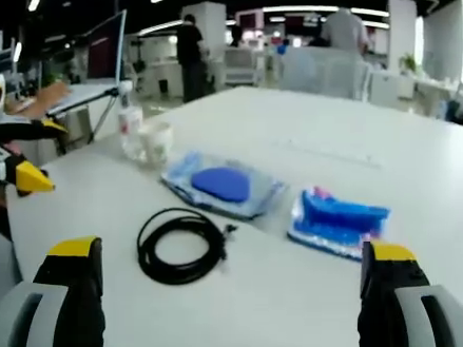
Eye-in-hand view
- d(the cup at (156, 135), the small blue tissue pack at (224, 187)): 16.5 cm
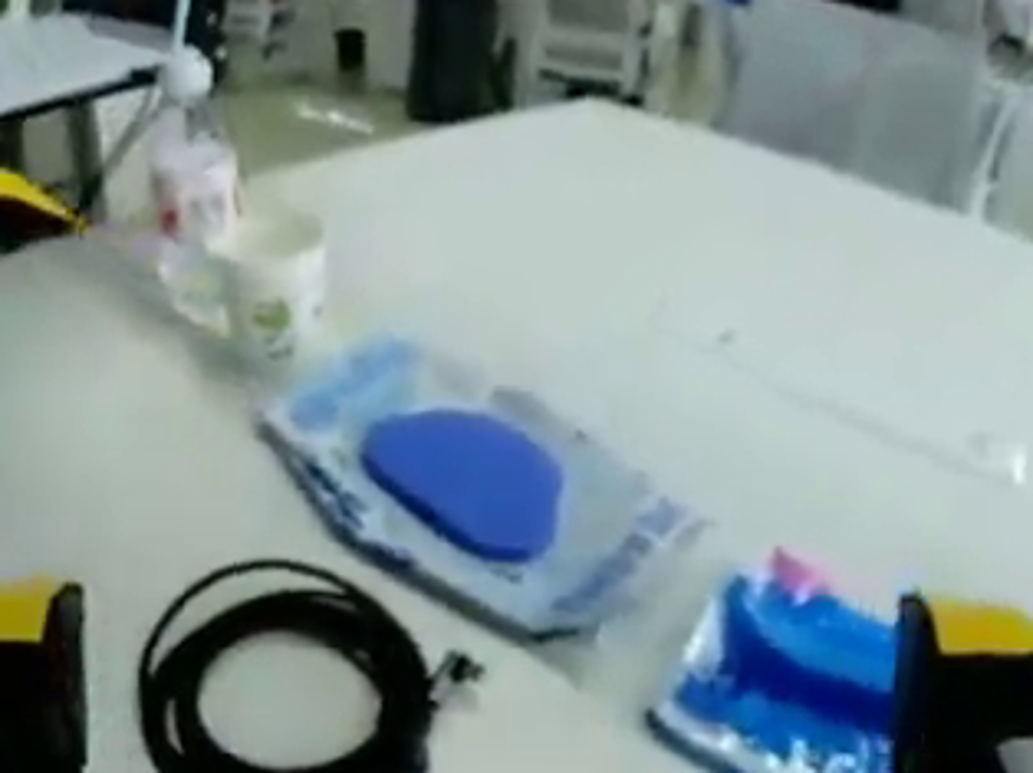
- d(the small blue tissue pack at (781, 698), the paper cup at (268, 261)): 32.8 cm
